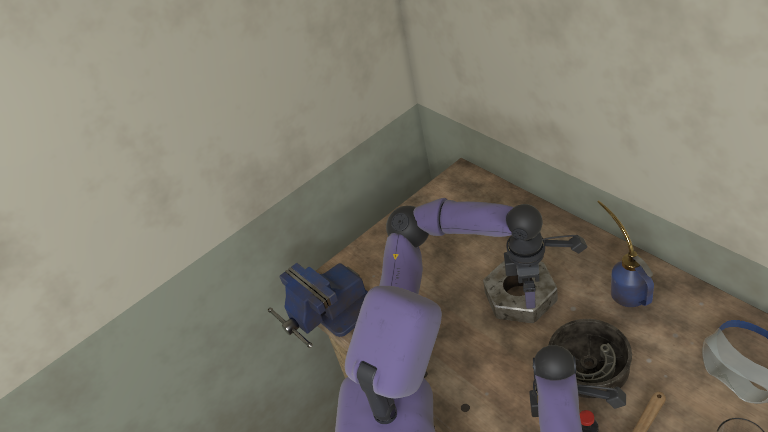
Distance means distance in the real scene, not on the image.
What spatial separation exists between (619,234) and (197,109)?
99.4 centimetres

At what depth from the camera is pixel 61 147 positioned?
136.4 cm

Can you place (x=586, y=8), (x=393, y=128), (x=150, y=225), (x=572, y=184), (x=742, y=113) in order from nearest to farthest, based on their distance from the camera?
1. (x=742, y=113)
2. (x=586, y=8)
3. (x=150, y=225)
4. (x=572, y=184)
5. (x=393, y=128)

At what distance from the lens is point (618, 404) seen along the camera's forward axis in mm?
1142

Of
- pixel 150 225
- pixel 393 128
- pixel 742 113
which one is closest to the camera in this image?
pixel 742 113

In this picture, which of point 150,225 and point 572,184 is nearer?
point 150,225

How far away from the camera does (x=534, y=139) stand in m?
1.70

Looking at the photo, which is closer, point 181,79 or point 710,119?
point 710,119

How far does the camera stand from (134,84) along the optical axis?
55.47 inches

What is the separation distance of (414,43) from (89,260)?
941mm

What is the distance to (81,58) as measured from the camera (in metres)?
1.32

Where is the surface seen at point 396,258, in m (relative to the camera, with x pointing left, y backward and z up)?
(-0.023, -1.313, -0.078)

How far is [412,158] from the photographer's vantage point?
6.847 feet

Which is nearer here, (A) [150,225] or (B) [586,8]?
(B) [586,8]

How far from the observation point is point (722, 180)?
4.435 feet

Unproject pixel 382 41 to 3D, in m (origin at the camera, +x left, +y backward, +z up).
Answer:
(0.004, -1.808, 0.439)

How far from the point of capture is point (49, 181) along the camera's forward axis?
137.7cm

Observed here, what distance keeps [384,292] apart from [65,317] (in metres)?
0.84

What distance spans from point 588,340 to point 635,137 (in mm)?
425

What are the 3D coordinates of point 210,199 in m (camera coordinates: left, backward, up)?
(0.400, -1.656, 0.038)

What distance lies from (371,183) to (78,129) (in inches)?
33.34

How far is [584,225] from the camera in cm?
172.1

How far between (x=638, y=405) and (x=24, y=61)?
1283 mm
